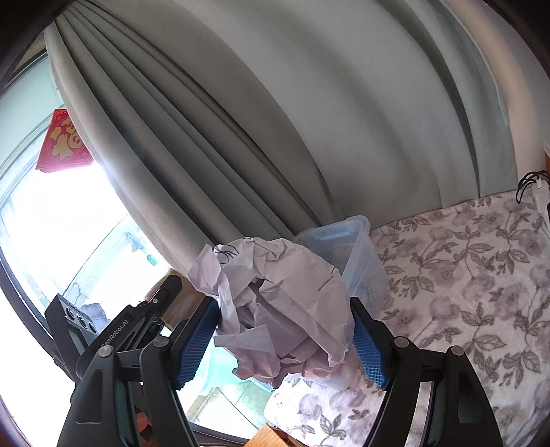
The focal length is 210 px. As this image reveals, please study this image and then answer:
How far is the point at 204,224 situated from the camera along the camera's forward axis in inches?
15.79

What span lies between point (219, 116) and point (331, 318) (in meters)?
0.55

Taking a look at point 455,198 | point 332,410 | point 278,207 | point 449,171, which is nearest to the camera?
point 332,410

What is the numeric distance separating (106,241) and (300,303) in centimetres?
148.2

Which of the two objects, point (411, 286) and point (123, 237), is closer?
point (411, 286)

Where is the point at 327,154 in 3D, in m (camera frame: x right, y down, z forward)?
(0.110, -0.197, 0.442)

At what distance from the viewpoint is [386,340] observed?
71 mm

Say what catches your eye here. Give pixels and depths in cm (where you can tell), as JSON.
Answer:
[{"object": "bin", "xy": [358, 258], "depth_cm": 30.0}, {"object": "paper ball", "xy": [282, 309], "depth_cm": 9.0}, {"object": "black cable", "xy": [529, 182]}, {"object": "red hanging", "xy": [64, 141]}, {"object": "floral cloth", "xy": [464, 275]}, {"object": "curtain", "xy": [275, 103], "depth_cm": 40.6}]

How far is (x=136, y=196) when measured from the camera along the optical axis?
0.32 meters

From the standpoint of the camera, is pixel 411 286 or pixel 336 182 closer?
pixel 411 286

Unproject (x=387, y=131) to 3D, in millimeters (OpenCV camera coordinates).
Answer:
(224, -227, 350)

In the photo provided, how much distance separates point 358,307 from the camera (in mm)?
97

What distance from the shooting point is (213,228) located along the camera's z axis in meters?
0.41

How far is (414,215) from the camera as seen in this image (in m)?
0.46

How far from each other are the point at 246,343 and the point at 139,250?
144.2 cm

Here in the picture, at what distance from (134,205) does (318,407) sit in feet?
1.67

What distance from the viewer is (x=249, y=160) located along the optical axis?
0.51 metres

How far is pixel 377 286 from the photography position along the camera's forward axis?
0.37 meters
